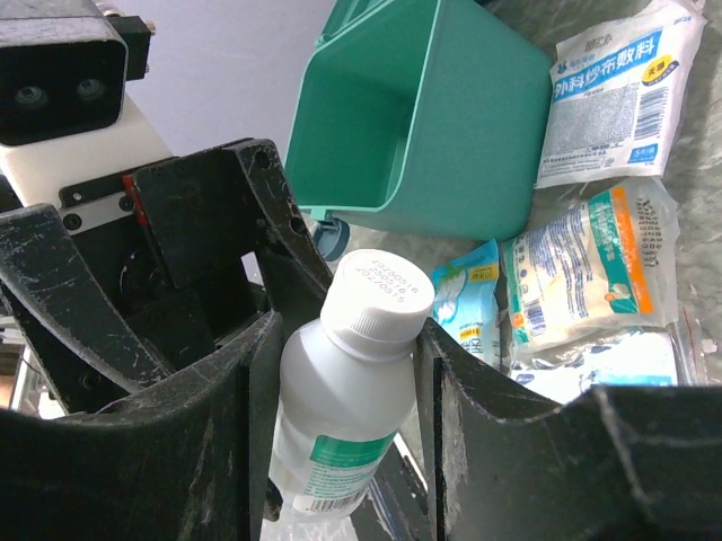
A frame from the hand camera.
**Question:** The spot at pixel (590, 169) is how far from the camera, in cm? Digits only.
**Answer:** 27.7

**Question:** Next, the distance between the spot at pixel (642, 115) and the spot at pixel (414, 329). (Unit: cm) Digits only.
**Answer:** 22.4

**Question:** Depth estimate for the spot at pixel (414, 329), please. (Unit: cm) Digits only.
**Answer:** 12.2

**Question:** Please determine how far apart the spot at pixel (458, 375) and the spot at pixel (688, 327) are. (Unit: cm) Digits only.
**Answer:** 20.9

**Question:** How far into the scene is the spot at pixel (458, 375), counting from the camera, in cm? Digits only.
**Answer:** 8.9

